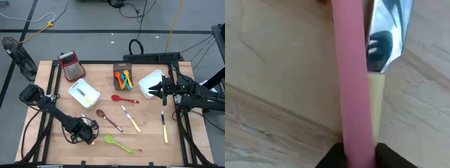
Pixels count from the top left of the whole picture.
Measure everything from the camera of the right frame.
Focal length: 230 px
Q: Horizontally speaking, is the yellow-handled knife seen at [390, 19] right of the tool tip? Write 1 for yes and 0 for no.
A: 1
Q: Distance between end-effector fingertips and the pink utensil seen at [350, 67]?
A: Approximately 1.6 in
